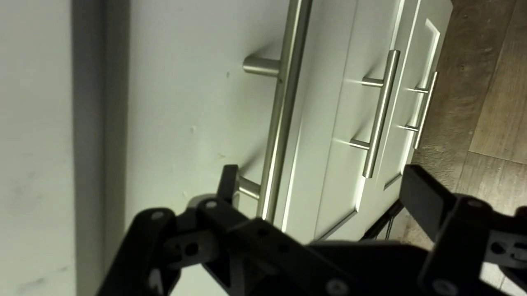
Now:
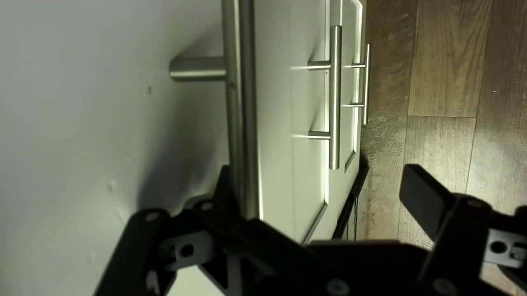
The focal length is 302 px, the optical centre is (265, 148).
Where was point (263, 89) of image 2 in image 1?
[314, 96]
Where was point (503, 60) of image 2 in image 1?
out of view
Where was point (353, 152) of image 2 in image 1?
[399, 174]
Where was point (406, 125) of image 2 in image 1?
[464, 161]
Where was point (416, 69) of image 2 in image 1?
[488, 106]
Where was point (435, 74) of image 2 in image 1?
[508, 115]
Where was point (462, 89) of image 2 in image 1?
out of view
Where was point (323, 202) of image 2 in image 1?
[353, 209]
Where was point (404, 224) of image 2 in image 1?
hidden
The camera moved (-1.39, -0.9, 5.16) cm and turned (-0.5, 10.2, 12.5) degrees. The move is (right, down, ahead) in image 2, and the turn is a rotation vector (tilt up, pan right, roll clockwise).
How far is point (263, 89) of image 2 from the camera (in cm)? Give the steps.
Same point in image 1: (314, 96)
Lens distortion: small
With the camera's turn undone = (314, 96) rotated by (0.5, -10.2, -12.5) degrees = (248, 90)
Shift in x = 248 − 263 = -15 px
Pixels from centre = 248 − 265 = -17 px
Depth = (focal length × move right − pixels from centre × move ahead) ÷ shift = (302 × (-1.39) − (-17) × 5.16) ÷ (-15) = (-419.78 − (-87.72)) ÷ (-15) = -332.06 ÷ (-15) = 22.1 cm
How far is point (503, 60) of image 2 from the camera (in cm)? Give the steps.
Same point in image 1: out of view, so can't triangulate
Estimated depth ≈ 71.6 cm
